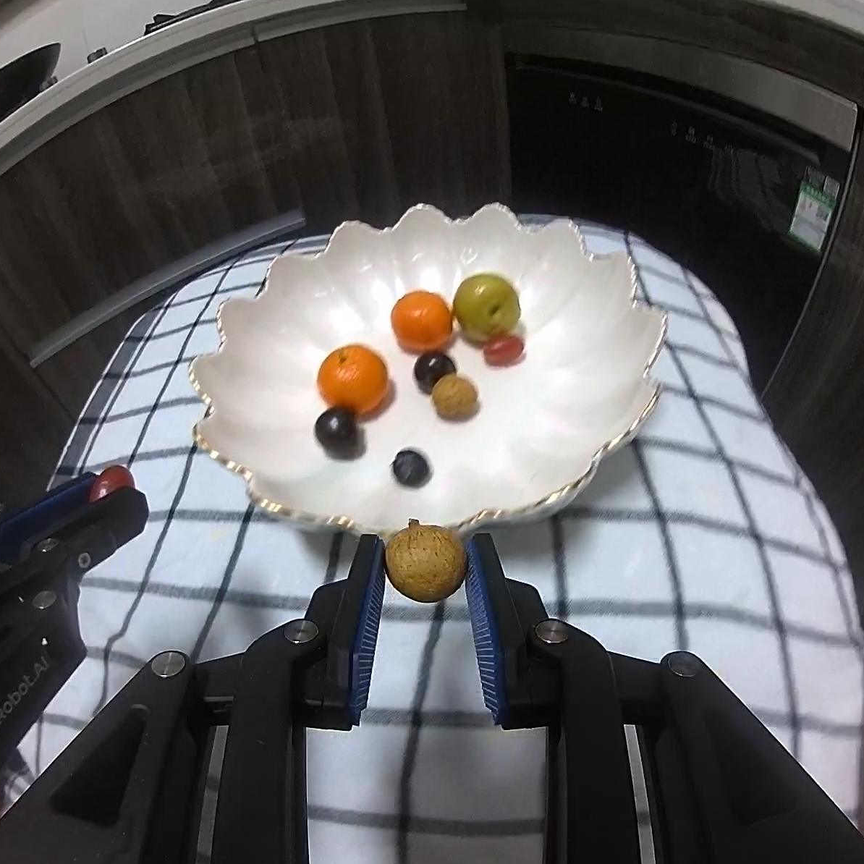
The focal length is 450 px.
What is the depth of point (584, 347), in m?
0.28
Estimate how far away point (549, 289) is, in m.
0.31
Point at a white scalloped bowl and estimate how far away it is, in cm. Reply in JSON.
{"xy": [580, 394], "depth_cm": 26.1}
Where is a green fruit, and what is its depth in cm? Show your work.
Position in the image: (488, 308)
Edges: (455, 316), (517, 295)
Size in pixels = sqrt((517 - 455)**2 + (316 - 295)**2) = 65 px
Real size ~ 4.5 cm
Distance from the camera = focal length * real size / size in pixels = 450 * 4.5 / 65 = 31.2 cm
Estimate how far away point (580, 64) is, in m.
0.44
